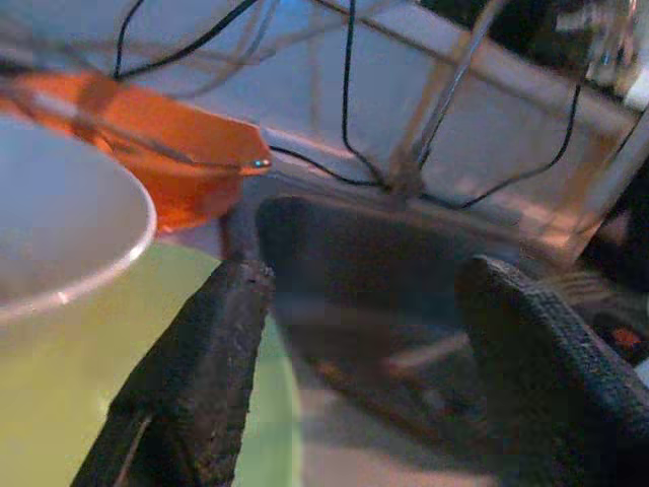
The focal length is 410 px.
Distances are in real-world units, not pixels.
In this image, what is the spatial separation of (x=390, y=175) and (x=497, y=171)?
8.00 inches

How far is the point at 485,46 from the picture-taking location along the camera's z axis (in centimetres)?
51.4

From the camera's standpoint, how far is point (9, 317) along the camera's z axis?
10.0cm

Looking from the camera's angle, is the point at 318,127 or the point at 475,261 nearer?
the point at 475,261

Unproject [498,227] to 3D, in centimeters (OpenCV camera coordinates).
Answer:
(26.9, -2.4, 64.8)

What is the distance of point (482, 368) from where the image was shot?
0.281 feet

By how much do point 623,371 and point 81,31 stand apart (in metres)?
0.52

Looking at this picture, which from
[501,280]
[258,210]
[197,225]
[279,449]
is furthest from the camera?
[258,210]

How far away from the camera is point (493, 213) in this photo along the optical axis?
2.241 feet

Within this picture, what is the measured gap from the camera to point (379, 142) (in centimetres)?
56.9

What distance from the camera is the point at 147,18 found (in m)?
0.42

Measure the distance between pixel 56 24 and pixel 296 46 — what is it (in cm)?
24.5

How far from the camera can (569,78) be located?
1.875 feet

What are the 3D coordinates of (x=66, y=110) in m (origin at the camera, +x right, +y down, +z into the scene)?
(-0.175, -0.089, 0.275)

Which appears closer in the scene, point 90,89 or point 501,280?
point 501,280

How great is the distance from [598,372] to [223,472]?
0.06 m

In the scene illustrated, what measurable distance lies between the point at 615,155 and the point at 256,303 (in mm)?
746

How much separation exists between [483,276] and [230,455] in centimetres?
6.2

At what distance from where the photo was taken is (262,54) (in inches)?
18.68

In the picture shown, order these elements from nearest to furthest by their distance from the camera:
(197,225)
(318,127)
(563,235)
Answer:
(197,225), (318,127), (563,235)

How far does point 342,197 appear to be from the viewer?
0.52 m

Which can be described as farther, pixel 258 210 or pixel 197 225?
pixel 258 210

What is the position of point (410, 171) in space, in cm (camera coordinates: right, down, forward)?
(11.2, -9.7, 55.9)
